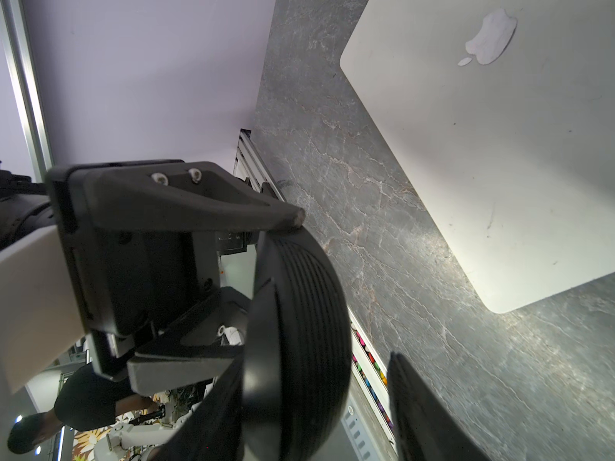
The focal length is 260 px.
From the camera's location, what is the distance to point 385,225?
275 millimetres

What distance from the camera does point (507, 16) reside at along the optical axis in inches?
6.74

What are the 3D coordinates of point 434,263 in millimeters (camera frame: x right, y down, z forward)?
(115, 28, 229)

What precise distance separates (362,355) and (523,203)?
23.4 cm

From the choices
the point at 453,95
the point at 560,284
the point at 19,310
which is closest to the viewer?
the point at 19,310

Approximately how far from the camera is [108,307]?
0.116m

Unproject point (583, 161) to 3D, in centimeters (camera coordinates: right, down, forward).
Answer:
(15.6, -3.6, 13.8)

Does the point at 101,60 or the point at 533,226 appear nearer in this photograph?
the point at 533,226

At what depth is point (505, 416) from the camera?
0.614 feet

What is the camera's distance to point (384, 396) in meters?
0.291

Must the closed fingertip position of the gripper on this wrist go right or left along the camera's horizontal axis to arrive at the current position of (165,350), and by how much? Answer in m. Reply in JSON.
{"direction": "left", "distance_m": 0.073}

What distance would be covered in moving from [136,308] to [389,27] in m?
0.307

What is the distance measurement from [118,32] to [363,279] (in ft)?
1.892

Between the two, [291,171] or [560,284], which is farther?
[291,171]

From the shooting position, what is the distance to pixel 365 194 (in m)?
0.298

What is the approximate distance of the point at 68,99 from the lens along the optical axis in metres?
0.499

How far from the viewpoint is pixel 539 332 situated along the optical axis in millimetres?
168

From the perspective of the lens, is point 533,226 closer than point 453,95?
Yes

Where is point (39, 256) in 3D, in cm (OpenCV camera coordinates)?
(-10.2, 0.9, 10.3)

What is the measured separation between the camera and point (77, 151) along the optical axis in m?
0.556

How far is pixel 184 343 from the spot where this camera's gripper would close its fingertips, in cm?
7.9

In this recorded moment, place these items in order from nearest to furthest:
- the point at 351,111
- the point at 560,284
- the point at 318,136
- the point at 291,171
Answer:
the point at 560,284
the point at 351,111
the point at 318,136
the point at 291,171

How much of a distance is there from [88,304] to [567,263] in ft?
0.822

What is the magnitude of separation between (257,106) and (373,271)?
1.425 ft

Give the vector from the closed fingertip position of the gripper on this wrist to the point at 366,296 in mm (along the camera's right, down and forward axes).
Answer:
(66, 24, 209)

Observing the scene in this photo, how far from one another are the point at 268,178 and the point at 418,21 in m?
0.353

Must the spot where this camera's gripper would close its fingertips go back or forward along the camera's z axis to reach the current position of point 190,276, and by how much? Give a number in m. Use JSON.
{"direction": "forward", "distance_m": 0.059}
